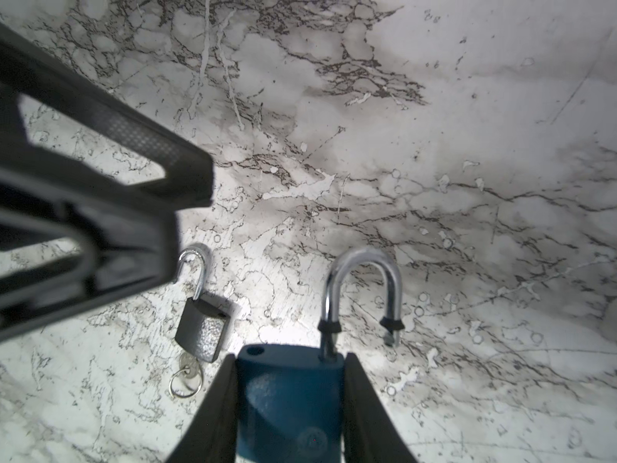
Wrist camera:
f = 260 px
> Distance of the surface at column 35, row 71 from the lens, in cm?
~6.0 cm
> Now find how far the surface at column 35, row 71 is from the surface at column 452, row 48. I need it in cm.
~18.9 cm
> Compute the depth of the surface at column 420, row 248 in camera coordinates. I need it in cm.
~15.5 cm
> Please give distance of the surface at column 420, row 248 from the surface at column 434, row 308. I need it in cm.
~3.3 cm
